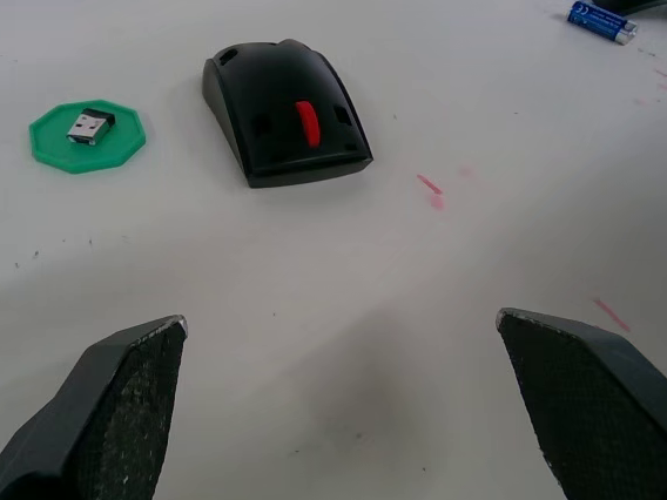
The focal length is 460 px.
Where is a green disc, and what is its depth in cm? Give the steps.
Location: (53, 149)
Endpoints: (32, 144), (142, 127)
Size in pixels = √((142 − 32)² + (144 − 127)²) = 111 px
Physical size ≈ 4.5 cm
Depth = focal length × physical size / size in pixels = 460 × 4.5 / 111 = 18.6 cm
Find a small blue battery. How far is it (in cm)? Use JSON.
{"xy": [613, 29], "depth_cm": 31.8}
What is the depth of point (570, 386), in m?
0.08
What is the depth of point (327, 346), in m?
0.15
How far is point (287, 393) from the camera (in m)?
0.14
